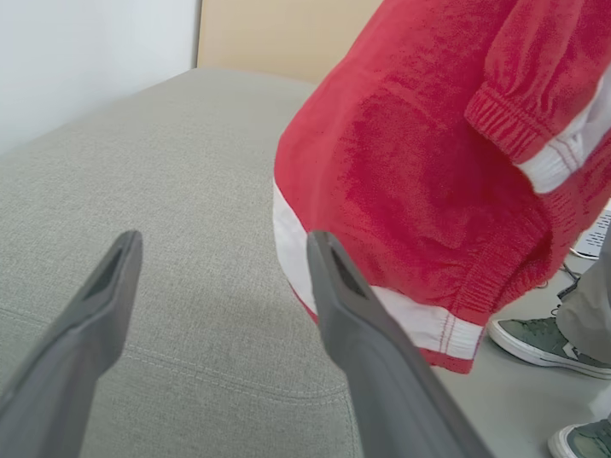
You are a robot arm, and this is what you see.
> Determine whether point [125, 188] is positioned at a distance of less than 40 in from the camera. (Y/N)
Y
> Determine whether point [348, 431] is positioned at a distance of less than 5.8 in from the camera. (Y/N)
N
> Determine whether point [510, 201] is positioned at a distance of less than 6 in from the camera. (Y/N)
N
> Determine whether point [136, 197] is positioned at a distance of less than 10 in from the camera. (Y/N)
N
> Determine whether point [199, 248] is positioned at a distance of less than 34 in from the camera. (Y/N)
Y
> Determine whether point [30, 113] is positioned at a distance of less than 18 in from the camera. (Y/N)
N
